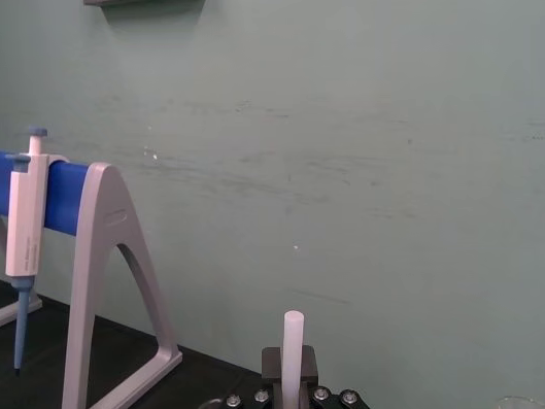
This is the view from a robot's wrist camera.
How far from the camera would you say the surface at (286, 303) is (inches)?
I'd say 30.4 inches.
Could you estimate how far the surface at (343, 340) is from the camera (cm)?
Approximately 73.8 centimetres.
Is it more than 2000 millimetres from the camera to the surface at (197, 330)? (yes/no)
No
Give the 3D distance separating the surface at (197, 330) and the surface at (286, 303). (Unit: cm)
About 25.1 centimetres apart.
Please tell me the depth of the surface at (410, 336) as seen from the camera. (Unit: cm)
The depth is 67.8 centimetres.
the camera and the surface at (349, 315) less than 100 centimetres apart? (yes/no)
Yes
